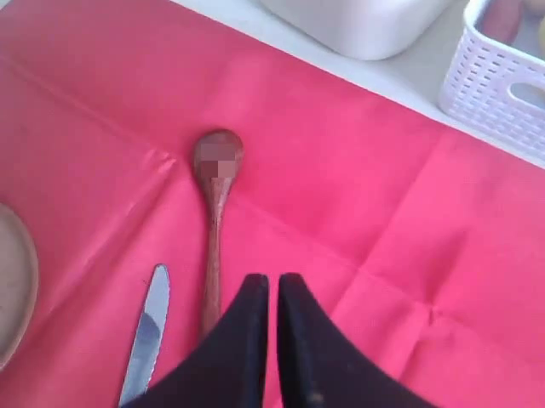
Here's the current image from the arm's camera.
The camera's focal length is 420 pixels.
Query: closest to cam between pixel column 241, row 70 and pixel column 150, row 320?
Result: pixel column 150, row 320
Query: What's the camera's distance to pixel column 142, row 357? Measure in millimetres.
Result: 265
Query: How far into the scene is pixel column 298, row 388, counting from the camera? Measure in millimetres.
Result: 82
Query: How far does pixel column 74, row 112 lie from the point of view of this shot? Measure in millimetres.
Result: 337
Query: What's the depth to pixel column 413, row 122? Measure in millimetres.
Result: 309
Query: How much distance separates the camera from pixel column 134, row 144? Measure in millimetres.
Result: 324
